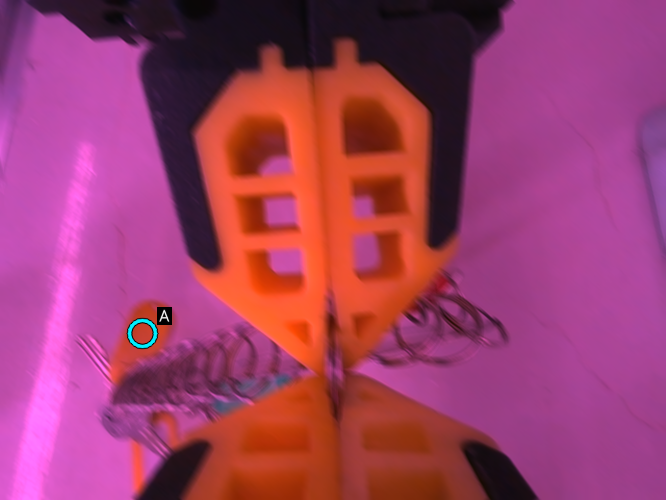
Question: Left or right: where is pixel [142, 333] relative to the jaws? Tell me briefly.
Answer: Compared with the jaws, pixel [142, 333] is off to the left.

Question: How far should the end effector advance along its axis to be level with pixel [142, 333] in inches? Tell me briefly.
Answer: To be level with pixel [142, 333], the gripper must still advance 4.3 inches.

